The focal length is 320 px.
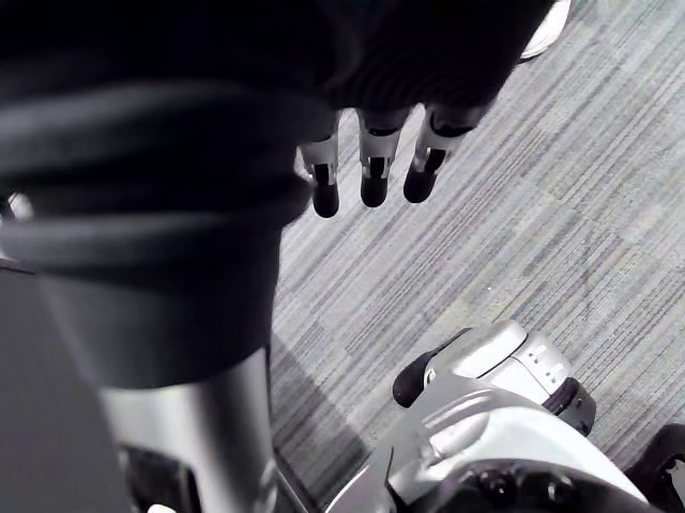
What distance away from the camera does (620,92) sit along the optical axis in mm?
553

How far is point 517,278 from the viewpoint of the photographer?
553mm

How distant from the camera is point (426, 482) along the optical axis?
13.7 cm

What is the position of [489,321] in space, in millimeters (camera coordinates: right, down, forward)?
(268, 91, 553)

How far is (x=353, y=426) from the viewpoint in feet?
1.924

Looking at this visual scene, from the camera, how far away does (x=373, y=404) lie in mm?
583

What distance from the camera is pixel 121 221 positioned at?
2.00 inches

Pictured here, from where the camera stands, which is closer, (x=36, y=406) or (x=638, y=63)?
(x=36, y=406)

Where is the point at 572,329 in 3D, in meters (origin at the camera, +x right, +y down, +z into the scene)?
(0.382, 0.098, 0.515)

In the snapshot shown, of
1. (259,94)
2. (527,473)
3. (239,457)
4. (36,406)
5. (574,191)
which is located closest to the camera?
(259,94)

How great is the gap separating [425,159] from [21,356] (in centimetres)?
41.4

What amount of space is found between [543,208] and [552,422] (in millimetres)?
522

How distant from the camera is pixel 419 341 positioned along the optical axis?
58.4cm

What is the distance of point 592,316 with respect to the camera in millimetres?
510

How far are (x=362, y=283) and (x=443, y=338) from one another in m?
0.179

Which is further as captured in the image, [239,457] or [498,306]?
[498,306]

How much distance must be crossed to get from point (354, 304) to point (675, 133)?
23.96 inches

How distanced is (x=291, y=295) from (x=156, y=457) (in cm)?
62.6

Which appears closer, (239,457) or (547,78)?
(239,457)

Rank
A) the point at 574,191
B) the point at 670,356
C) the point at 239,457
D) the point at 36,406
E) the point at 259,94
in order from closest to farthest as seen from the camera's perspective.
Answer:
the point at 259,94 < the point at 239,457 < the point at 36,406 < the point at 670,356 < the point at 574,191

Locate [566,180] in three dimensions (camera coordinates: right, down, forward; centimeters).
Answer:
(40.3, -15.2, 55.7)

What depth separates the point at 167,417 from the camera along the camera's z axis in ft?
0.203

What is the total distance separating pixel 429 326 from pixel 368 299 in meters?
0.122
